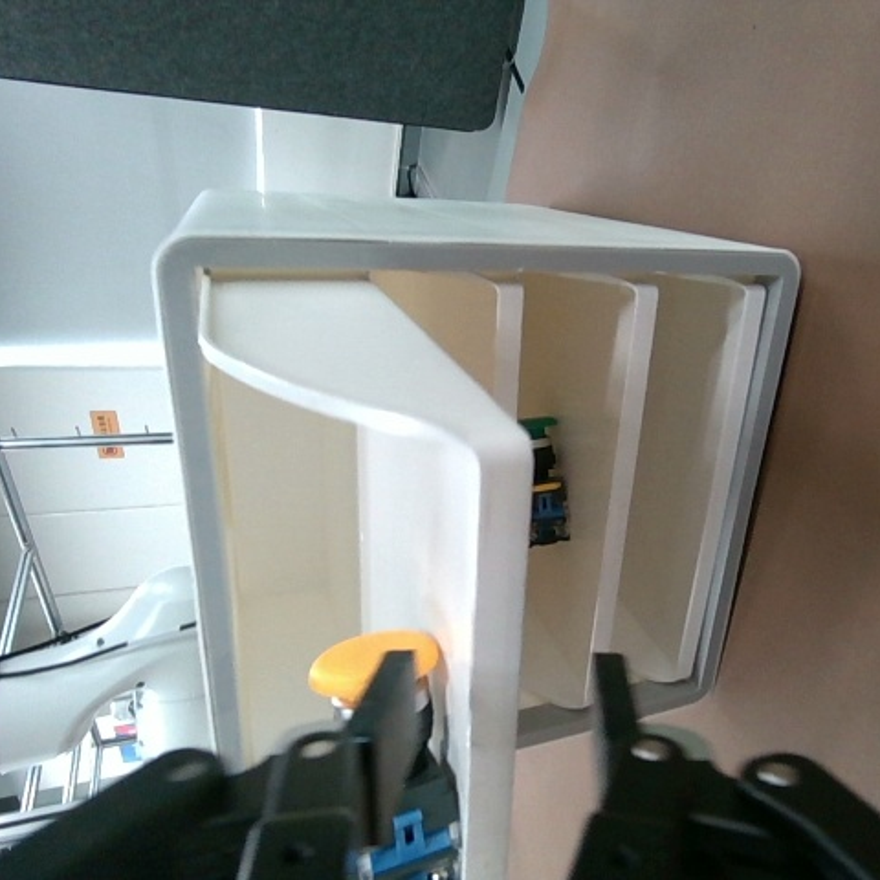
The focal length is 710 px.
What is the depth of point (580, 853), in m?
0.09
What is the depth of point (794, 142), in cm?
36.3
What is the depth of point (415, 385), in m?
0.18
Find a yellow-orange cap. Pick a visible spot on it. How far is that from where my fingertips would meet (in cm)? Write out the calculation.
Where the fingertips would meet: at (500, 716), depth ≈ 16.4 cm
Yellow-orange cap: at (345, 668), depth ≈ 17.9 cm
Forward = object depth - fingertip depth = 17.9 - 16.4 = 1.5 cm
Right of the fingertips ≈ -4.0 cm
Down from the fingertips ≈ -0.7 cm
Straight-line distance = √(forward² + right² + down²) = √(1.5² + (-4.0)² + (-0.7)²) = 4.3 cm
